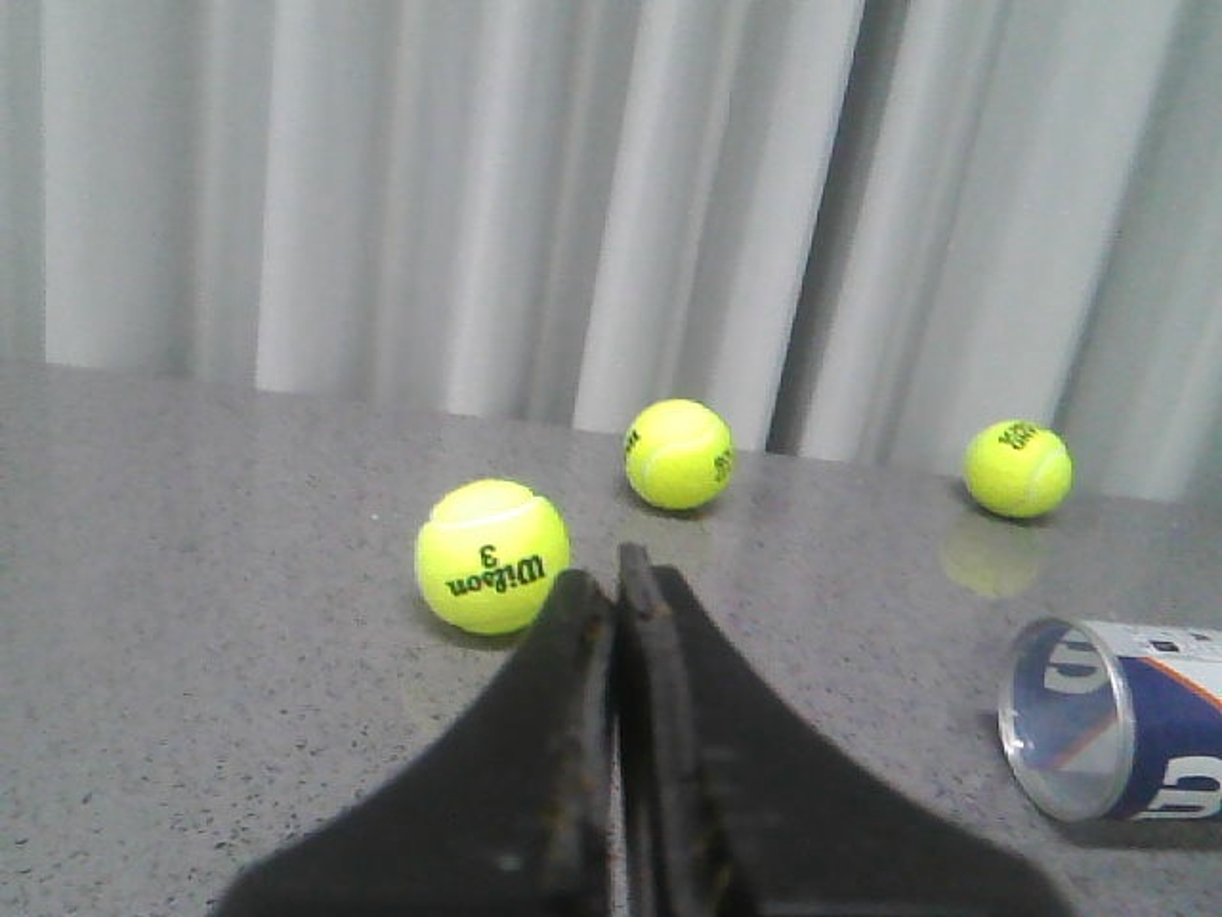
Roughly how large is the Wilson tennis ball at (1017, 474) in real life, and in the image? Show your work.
Real size ≈ 6.4 cm
Endpoints: (1017, 421), (1017, 516)
Size in pixels = 516 − 421 = 95 px
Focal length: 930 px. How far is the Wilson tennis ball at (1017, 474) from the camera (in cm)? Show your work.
Depth = focal length × real size ÷ size in pixels = 930 × 6.4 ÷ 95 = 62.7 cm
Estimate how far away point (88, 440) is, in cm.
55.0
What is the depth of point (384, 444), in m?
0.611
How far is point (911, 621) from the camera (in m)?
0.486
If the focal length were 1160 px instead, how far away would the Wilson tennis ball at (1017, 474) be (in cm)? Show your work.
Depth = focal length × real size ÷ size in pixels = 1160 × 6.4 ÷ 95 = 78.1 cm
